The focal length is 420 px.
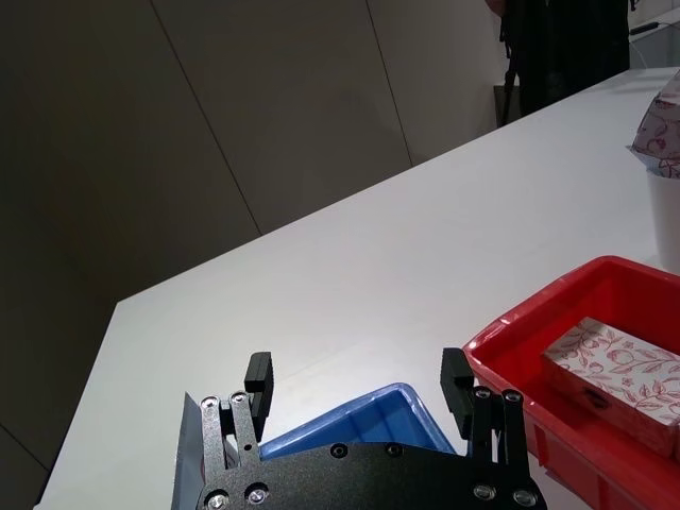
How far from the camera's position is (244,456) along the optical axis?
0.138 metres

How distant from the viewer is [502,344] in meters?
0.360

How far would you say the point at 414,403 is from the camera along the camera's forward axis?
328 millimetres

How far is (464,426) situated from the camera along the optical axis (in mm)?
156

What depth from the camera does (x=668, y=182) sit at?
406 millimetres

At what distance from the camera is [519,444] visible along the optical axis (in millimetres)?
139

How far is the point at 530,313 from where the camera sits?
36.8 centimetres

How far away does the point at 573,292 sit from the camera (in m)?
0.384

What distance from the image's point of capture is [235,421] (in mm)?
150
